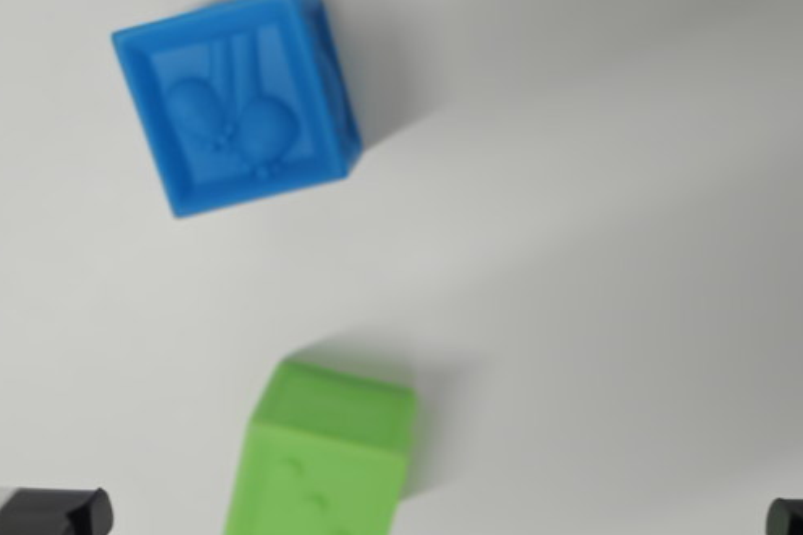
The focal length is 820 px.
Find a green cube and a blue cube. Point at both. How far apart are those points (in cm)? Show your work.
Green cube: at (322, 467), depth ≈ 26.7 cm
Blue cube: at (237, 85), depth ≈ 23.4 cm
Difference in the image plane ≈ 11.7 cm
Depth difference = 26.7 - 23.4 = 3.3 cm
Total distance = sqrt(difference in the image plane^2 + depth difference^2) = sqrt(11.7^2 + 3.3^2) = 12.2 cm
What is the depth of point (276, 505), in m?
0.270
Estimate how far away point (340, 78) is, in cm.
27.5
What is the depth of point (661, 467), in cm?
32.7
